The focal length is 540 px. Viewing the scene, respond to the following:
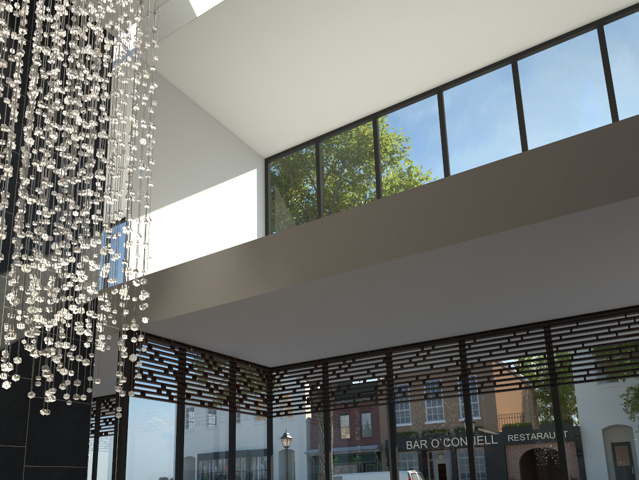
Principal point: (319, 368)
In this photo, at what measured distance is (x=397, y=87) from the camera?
651 centimetres

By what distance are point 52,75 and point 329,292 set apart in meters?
2.45

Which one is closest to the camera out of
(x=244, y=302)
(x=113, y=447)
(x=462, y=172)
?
(x=462, y=172)

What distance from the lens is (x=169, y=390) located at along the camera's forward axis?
5.51 metres

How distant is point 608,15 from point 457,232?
398cm

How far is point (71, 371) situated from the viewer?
3913mm

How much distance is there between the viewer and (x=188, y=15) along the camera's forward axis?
5.45 m

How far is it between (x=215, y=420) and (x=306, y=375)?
1.31m

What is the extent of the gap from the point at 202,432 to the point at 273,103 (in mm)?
4145

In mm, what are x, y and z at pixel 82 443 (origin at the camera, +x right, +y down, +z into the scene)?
(-2077, 646, 4706)

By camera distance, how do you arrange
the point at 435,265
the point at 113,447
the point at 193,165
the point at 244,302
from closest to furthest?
the point at 435,265, the point at 244,302, the point at 113,447, the point at 193,165

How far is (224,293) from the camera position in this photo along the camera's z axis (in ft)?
15.1

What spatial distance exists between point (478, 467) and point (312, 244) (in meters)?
2.92

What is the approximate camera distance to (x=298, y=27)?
221 inches

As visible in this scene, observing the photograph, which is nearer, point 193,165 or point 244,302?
point 244,302

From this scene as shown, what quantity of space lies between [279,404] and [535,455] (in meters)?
3.14

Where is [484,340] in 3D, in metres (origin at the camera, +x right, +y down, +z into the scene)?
(1.75, -0.31, 5.72)

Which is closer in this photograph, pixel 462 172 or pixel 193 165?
pixel 462 172

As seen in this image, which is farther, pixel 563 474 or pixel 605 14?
pixel 605 14

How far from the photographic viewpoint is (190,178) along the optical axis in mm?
6387

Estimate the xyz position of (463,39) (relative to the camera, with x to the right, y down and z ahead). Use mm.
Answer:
(1561, -3572, 5838)

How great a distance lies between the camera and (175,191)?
614 centimetres

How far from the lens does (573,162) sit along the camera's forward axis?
3.26 m
